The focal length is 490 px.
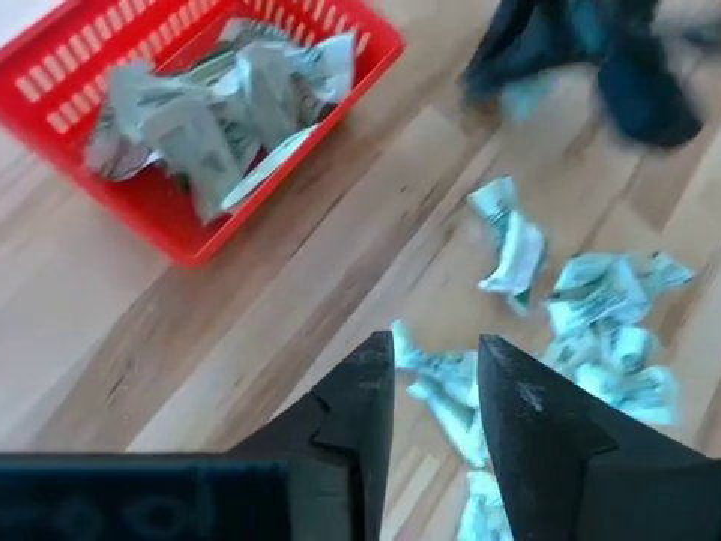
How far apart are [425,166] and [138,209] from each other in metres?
0.159

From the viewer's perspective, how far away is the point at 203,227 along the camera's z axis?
256mm

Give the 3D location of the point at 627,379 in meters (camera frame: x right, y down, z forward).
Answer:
(0.155, 0.063, 0.270)

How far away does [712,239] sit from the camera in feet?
1.066

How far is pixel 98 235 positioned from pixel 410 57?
0.206m

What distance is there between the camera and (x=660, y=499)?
4.3 cm

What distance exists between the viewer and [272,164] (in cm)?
24.4

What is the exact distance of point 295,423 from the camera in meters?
0.066

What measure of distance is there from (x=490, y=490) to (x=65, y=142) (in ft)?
0.903

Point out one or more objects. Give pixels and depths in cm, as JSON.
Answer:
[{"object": "basket", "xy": [63, 60], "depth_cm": 22.1}]

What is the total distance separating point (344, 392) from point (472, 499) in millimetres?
216

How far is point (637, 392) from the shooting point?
267 millimetres

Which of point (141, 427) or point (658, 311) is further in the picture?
point (658, 311)

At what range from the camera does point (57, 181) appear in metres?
0.251

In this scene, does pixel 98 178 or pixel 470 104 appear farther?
pixel 470 104

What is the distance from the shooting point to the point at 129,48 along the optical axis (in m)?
0.246

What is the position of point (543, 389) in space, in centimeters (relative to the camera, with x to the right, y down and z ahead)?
(2.9, 1.9, 7.6)

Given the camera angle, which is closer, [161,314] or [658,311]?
[161,314]
